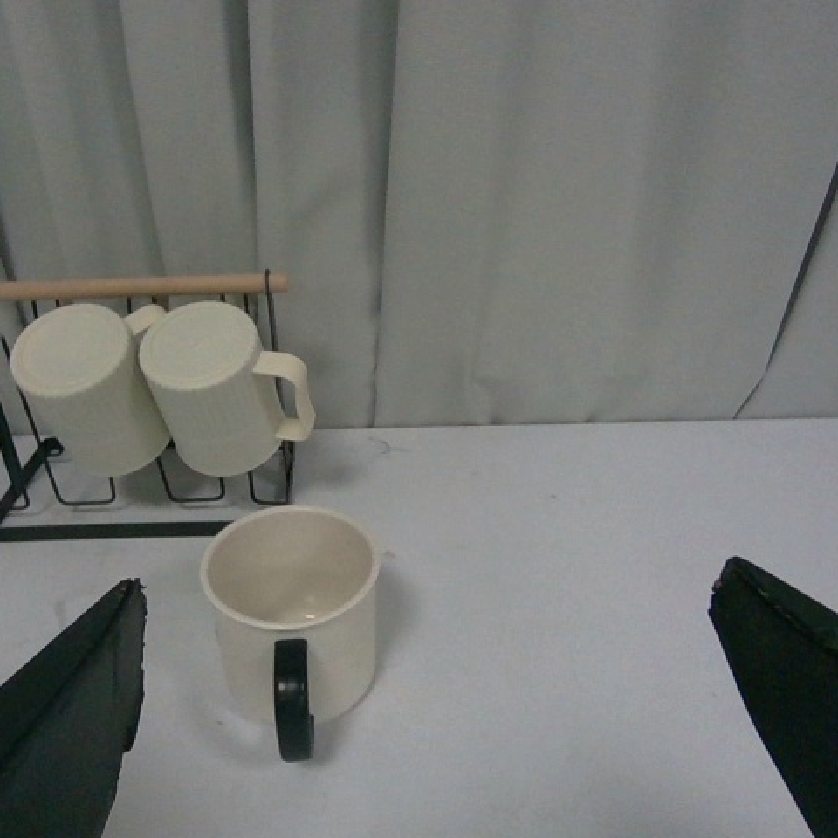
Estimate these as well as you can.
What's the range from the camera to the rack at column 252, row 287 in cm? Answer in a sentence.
It's 47.9 cm away.
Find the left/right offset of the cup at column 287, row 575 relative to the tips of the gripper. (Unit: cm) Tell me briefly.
4.4 cm left or so.
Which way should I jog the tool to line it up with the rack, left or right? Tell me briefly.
Should be left.
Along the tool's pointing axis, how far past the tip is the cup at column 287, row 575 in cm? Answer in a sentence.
I'd say 24.8 cm.
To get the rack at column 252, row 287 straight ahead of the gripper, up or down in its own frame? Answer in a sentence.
Move down.
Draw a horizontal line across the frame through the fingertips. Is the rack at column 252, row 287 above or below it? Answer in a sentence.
In the frame, the rack at column 252, row 287 is above the fingertips.
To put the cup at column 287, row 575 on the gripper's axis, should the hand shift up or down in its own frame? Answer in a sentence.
The gripper should go down.
